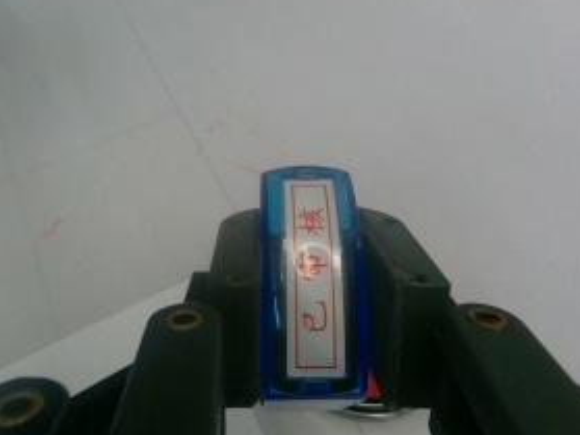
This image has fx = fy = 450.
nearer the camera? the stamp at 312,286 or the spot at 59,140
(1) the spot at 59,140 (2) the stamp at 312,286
(2)

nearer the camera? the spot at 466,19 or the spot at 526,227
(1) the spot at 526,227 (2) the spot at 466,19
(1)

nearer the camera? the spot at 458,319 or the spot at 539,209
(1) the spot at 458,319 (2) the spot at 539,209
(1)

